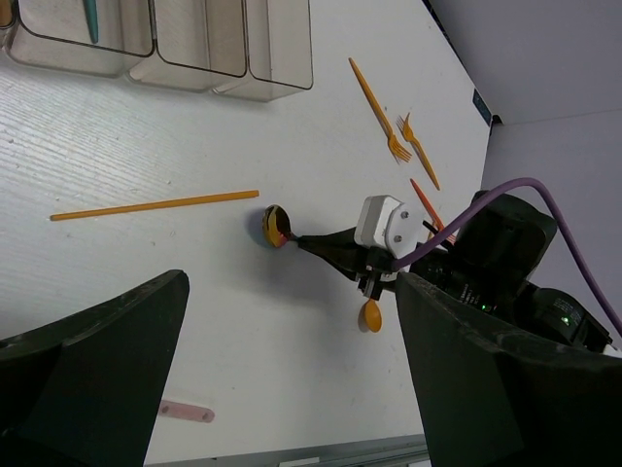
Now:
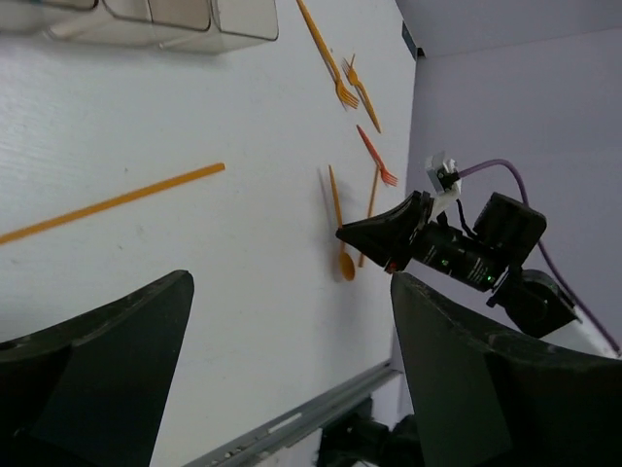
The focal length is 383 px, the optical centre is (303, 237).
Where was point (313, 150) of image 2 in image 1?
[356, 194]
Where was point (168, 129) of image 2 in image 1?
[212, 156]
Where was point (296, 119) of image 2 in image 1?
[341, 164]
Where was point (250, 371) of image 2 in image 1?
[260, 390]
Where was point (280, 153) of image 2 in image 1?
[319, 191]
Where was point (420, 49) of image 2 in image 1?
[496, 116]
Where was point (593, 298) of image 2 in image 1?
out of view
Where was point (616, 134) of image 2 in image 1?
out of view
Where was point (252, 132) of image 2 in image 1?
[292, 169]
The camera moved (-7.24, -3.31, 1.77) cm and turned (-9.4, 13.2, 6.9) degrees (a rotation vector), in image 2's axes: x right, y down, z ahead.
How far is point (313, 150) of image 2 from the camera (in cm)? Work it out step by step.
Match in image 1: (356, 194)
Lens distortion: small
Corrected for the turn = (356, 194) rotated by (9.4, -13.2, -6.9) degrees = (258, 128)
Shift in x = 258 - 313 = -55 px
Pixels from centre = 258 - 303 = -45 px
Depth = (focal length × move right - pixels from centre × move ahead) / shift = (383 × (-7.24) - (-45) × 1.77) / (-55) = (-2772.92 - (-79.65)) / (-55) = -2693.27 / (-55) = 49.0 cm
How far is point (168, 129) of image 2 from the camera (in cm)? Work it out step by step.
Match in image 1: (212, 156)
Lens distortion: small
Corrected for the turn = (212, 156) rotated by (9.4, -13.2, -6.9) degrees = (89, 95)
Shift in x = 89 - 168 = -79 px
Pixels from centre = 89 - 303 = -214 px
Depth = (focal length × move right - pixels from centre × move ahead) / shift = (383 × (-7.24) - (-214) × 1.77) / (-79) = (-2772.92 - (-378.78)) / (-79) = -2394.14 / (-79) = 30.3 cm
